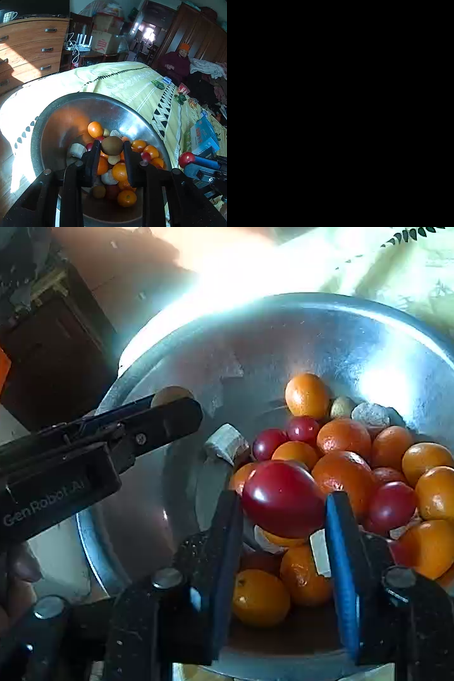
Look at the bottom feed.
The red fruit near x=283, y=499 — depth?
11.4cm.
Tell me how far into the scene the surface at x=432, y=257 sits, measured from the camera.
Estimated at 38.2cm.
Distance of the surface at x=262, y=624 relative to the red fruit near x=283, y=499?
Somewhere around 12.7cm.
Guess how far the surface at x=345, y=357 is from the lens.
It's about 29.8cm away.
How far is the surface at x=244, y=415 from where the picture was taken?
Estimated at 33.3cm.
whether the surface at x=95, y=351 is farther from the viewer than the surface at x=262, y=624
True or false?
True.
